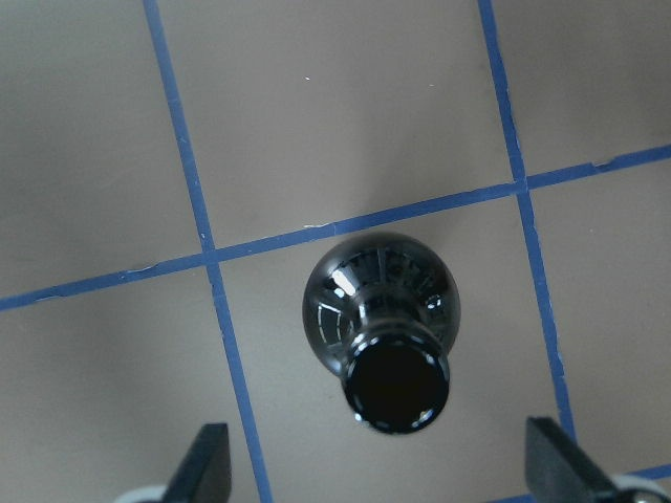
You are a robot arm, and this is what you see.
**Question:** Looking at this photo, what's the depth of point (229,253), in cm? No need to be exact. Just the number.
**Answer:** 37

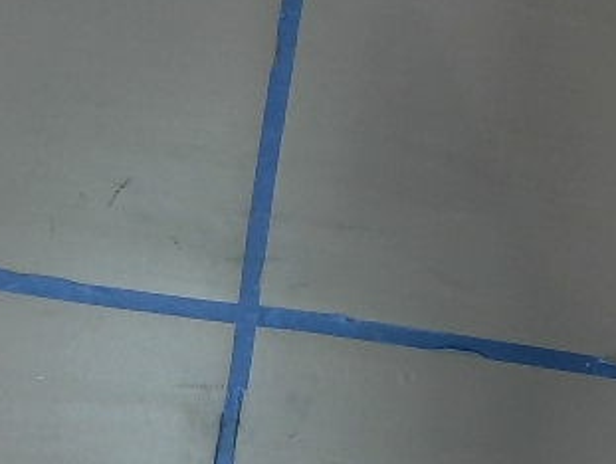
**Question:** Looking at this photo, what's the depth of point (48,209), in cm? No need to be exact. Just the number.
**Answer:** 45

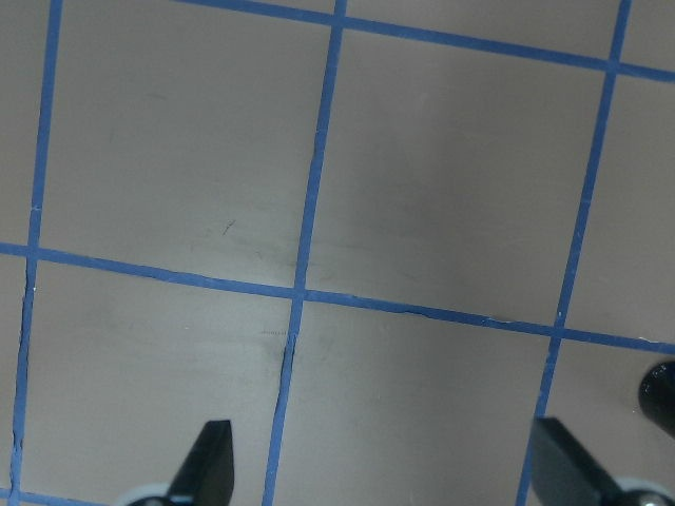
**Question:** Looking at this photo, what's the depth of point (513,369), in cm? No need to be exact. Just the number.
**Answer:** 45

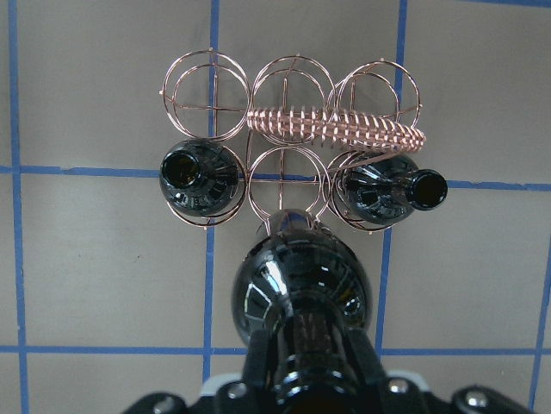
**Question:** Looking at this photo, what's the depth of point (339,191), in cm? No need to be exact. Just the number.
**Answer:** 41

